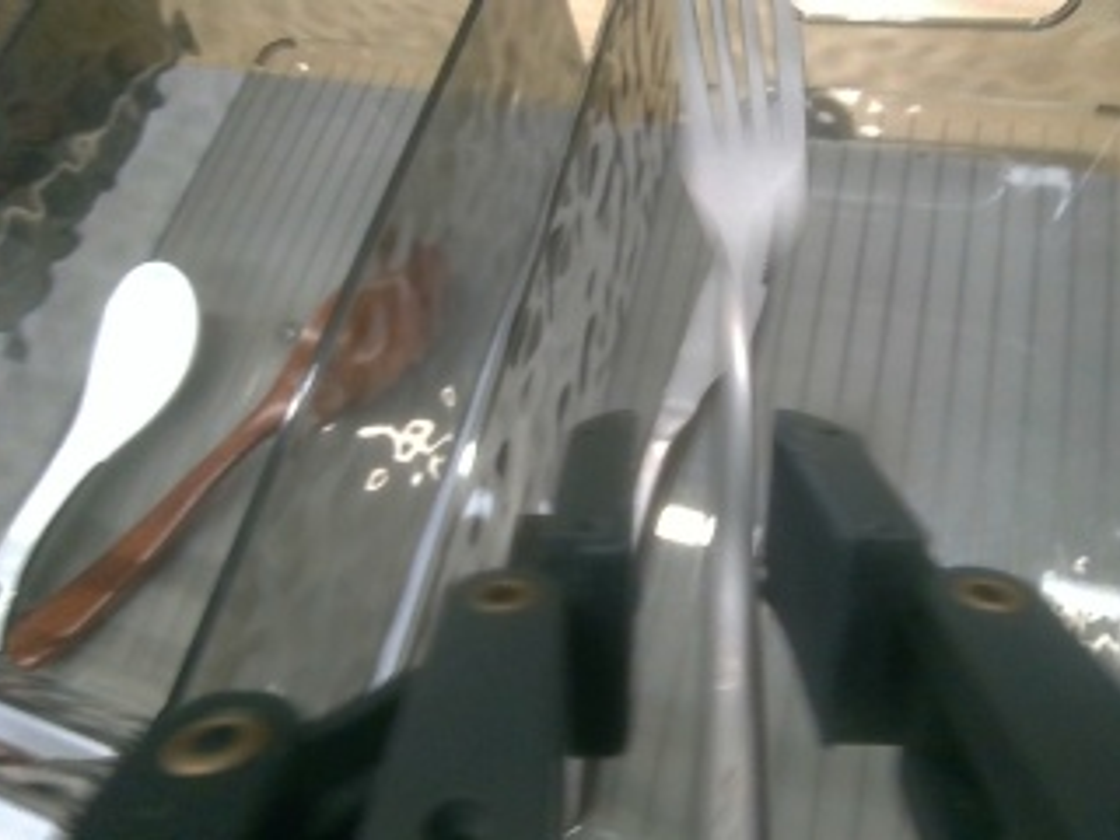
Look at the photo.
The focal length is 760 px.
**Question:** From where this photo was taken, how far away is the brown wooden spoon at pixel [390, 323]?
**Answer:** 193 mm

